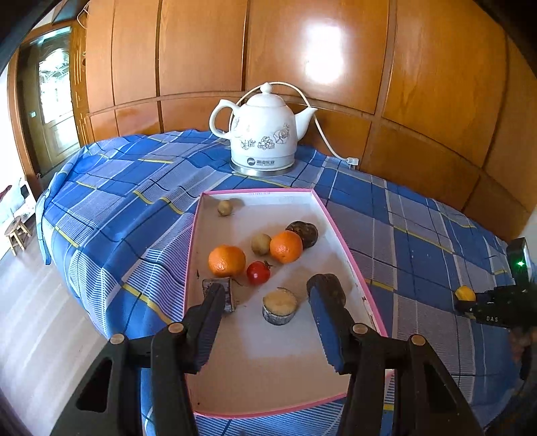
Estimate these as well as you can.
> Is the small red tomato small enough across to fit a 5 cm opening? Return a boolean.
True
> Camera-to-small red tomato range?
21.9 cm.
> So which is further, the shallow tray or the dark brown fruit at (306, 230)?
The dark brown fruit.
